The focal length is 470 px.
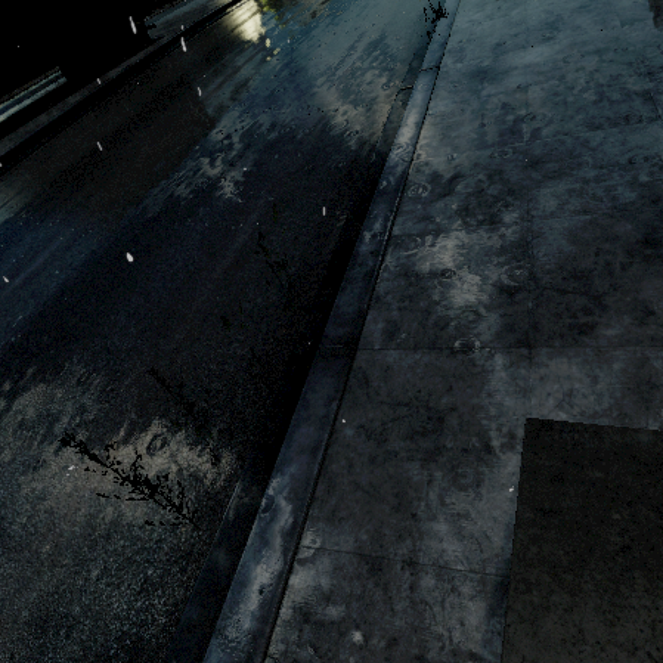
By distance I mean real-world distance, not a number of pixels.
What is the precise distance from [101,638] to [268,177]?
18.1 feet

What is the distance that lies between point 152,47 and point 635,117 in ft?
60.8

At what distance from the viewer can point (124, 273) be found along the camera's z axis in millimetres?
6371

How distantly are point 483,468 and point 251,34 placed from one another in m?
16.1

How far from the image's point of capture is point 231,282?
5351mm

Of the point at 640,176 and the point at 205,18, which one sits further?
the point at 205,18

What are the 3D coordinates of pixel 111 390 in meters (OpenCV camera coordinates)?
(-2.10, 0.54, 4.83)

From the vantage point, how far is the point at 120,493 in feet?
12.9

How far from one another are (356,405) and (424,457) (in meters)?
0.62

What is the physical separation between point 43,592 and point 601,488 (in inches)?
144

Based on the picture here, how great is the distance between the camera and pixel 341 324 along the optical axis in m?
3.85

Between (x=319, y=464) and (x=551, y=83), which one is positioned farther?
(x=551, y=83)

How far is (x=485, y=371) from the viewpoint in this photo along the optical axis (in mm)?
3094

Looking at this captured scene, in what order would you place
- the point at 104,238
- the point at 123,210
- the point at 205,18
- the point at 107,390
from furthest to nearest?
the point at 205,18
the point at 123,210
the point at 104,238
the point at 107,390

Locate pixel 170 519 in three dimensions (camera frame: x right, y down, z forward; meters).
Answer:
(-1.12, 1.30, 3.61)

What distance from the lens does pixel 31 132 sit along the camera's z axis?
1344cm

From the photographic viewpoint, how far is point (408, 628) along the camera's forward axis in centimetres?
237

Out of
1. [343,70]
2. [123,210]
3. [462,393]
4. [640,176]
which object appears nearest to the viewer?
[462,393]

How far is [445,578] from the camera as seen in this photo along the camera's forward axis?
8.00ft

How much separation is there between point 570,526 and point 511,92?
5.22 meters

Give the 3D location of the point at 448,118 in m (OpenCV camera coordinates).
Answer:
(1.47, -2.69, 5.62)

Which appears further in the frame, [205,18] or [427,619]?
[205,18]

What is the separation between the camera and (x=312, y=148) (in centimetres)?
705
